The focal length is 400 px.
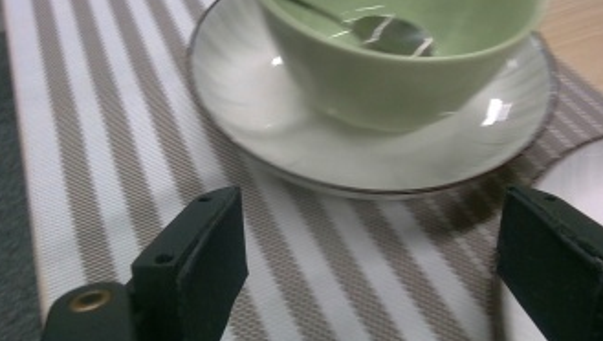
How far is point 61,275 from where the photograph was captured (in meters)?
0.17

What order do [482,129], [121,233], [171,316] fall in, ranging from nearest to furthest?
[171,316] < [121,233] < [482,129]

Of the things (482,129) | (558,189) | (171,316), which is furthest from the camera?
(482,129)

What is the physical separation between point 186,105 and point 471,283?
171 mm

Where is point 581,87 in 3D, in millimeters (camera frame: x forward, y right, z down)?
(230, 171, -51)

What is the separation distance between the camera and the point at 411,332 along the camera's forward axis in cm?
14.9

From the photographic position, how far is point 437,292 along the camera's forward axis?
15.8 centimetres

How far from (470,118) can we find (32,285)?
974mm

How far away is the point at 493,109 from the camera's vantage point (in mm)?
205

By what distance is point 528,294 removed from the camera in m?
0.08

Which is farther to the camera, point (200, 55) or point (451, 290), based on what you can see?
point (200, 55)

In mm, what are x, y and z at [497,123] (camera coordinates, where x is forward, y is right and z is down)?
(195, 100, -24)

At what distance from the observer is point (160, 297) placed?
0.07 m

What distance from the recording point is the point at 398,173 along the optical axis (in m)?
0.20

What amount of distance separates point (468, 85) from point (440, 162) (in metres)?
0.05

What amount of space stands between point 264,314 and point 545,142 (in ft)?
0.56

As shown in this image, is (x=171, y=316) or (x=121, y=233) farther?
(x=121, y=233)

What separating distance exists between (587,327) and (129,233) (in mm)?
170

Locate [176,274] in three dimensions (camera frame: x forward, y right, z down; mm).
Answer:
(66, -20, 17)

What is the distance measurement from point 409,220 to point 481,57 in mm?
77

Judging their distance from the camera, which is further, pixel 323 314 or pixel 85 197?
pixel 85 197

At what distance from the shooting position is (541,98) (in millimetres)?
183

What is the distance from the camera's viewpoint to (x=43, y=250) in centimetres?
17.6
